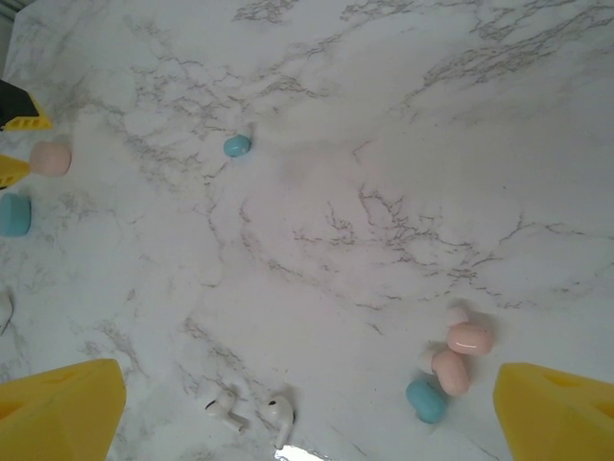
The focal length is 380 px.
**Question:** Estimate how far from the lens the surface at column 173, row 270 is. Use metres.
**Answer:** 0.329 metres

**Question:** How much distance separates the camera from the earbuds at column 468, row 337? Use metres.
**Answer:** 0.183 metres

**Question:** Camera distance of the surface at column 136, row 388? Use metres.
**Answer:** 0.332 metres

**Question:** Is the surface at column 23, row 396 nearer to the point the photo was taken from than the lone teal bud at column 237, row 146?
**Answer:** yes

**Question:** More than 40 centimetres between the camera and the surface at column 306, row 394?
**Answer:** no

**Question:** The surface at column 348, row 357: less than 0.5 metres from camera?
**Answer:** yes

